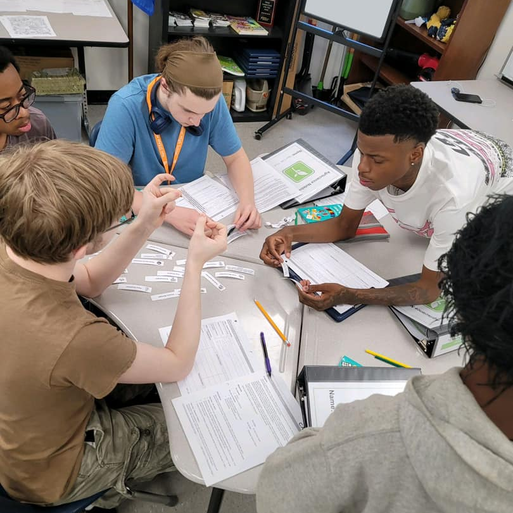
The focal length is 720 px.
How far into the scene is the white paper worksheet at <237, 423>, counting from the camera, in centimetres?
That's 144.7 centimetres.
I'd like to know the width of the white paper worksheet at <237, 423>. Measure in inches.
I'd put it at 9.0 inches.
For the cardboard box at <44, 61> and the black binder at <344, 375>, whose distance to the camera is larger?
The cardboard box is deeper.
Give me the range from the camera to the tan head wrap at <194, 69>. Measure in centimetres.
Its depth is about 186.8 centimetres.
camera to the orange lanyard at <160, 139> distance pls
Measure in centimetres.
Estimated at 207.6 centimetres.
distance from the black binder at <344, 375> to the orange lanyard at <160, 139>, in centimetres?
Just about 93.0 centimetres.
